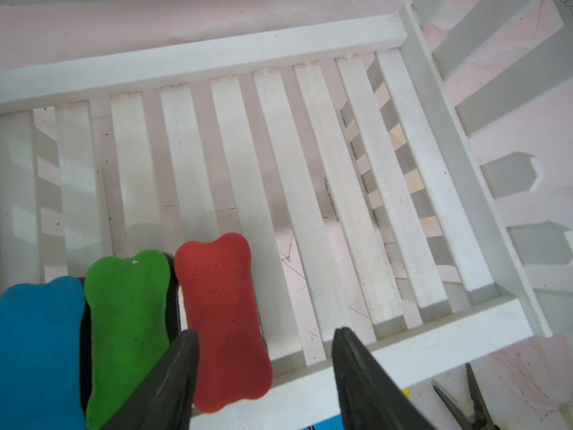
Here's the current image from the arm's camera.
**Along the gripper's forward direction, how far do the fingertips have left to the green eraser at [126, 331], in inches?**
The green eraser at [126, 331]: 0.5 inches.

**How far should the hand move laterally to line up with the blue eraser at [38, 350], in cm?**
About 9.8 centimeters left, I think.

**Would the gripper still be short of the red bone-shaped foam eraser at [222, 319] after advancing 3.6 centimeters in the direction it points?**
No.

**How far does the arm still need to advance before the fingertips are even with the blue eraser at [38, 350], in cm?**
0.6 centimeters from the fingertips.

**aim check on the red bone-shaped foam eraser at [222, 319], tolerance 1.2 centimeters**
No.

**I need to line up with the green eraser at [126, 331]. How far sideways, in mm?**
About 62 millimeters left.

